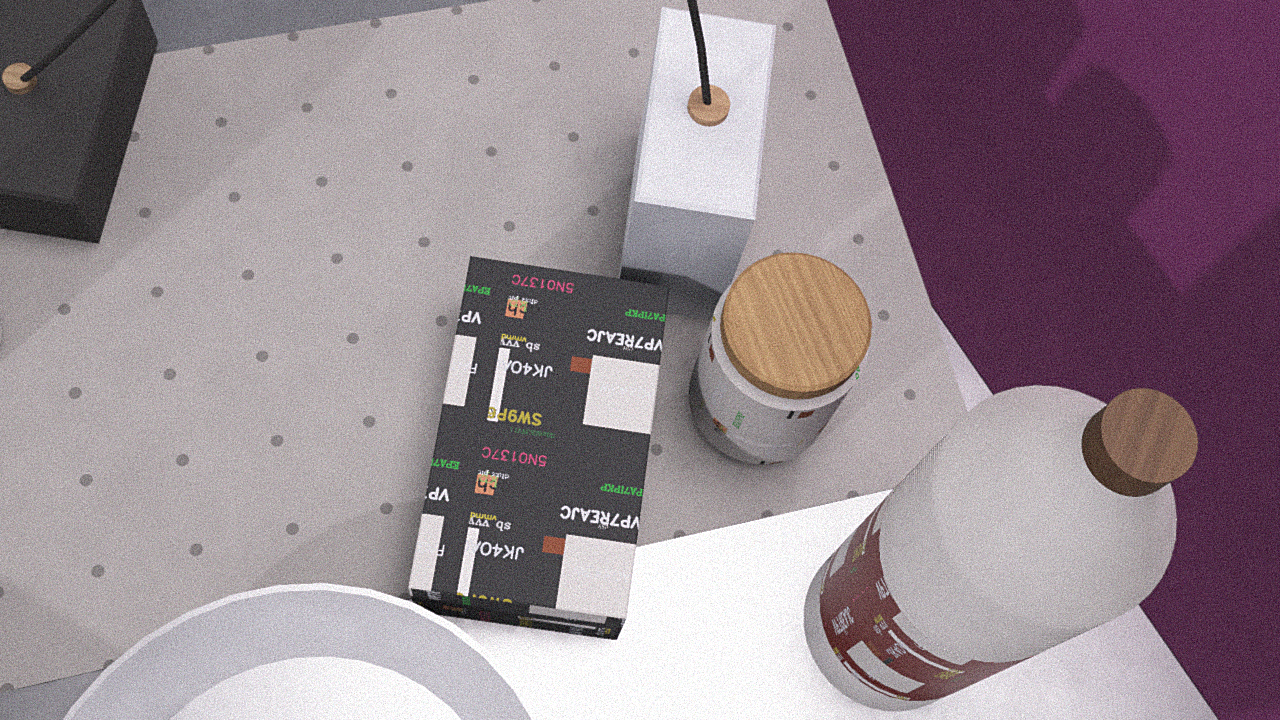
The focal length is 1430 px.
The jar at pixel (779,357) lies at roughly 64.5 centimeters from the camera.
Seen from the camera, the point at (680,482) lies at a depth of 73.7 centimeters.
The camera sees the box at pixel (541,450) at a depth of 67.5 centimeters.
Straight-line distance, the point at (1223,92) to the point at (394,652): 53.5 centimeters.
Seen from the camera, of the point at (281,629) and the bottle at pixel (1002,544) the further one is the point at (281,629).
